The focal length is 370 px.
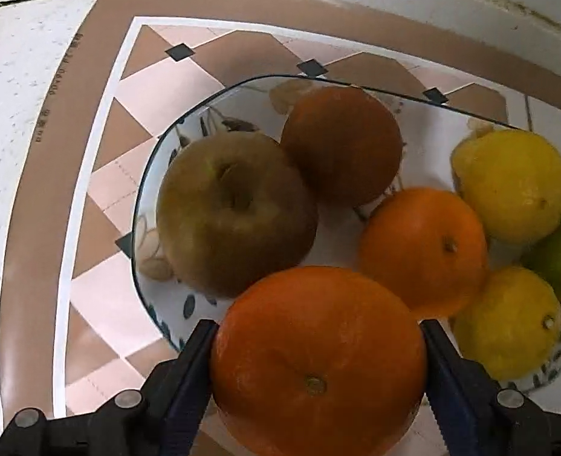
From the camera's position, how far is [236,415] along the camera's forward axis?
0.283 feet

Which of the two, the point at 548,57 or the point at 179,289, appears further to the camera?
the point at 548,57

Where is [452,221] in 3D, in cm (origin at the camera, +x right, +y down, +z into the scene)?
(7.1, -0.3, 14.2)

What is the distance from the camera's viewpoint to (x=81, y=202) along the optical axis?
0.603 feet

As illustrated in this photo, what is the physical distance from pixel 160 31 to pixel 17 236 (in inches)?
6.02

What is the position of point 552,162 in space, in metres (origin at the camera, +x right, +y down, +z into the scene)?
(0.130, -0.032, 0.141)

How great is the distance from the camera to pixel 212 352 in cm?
9.6

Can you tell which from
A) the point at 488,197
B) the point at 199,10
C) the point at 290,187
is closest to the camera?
the point at 290,187

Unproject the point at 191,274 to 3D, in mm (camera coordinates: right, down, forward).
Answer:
(-33, 17, 132)

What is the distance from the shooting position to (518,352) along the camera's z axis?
0.133 metres

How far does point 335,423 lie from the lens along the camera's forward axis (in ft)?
0.261

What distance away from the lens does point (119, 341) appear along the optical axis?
0.174 m

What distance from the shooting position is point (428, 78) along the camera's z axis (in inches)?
8.48

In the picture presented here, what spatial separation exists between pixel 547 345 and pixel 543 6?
9.09 inches

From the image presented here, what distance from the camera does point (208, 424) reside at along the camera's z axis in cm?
17.1

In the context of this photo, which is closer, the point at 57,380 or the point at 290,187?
the point at 290,187

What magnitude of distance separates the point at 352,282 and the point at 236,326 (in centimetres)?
3.2

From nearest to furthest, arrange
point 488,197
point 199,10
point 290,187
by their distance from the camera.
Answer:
point 290,187 → point 488,197 → point 199,10

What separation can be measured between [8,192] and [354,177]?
0.200 meters

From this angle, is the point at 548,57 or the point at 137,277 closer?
the point at 137,277

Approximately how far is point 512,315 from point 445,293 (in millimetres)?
35

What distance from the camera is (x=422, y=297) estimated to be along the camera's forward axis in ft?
0.466

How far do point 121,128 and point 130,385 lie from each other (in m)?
0.140
